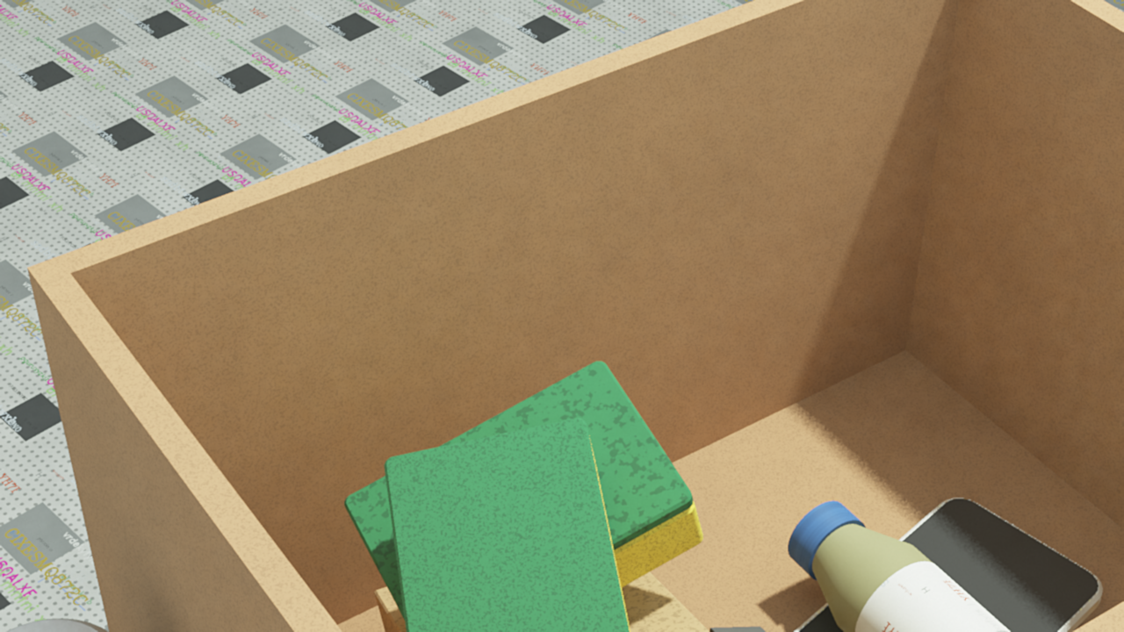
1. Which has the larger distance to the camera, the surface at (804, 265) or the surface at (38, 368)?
surface at (38, 368)
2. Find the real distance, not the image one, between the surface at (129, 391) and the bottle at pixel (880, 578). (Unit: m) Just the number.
0.309
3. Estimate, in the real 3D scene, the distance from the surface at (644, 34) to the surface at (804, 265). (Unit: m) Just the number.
1.565
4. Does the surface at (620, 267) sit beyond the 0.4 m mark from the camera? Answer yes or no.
Yes
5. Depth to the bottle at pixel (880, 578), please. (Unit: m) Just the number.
0.739
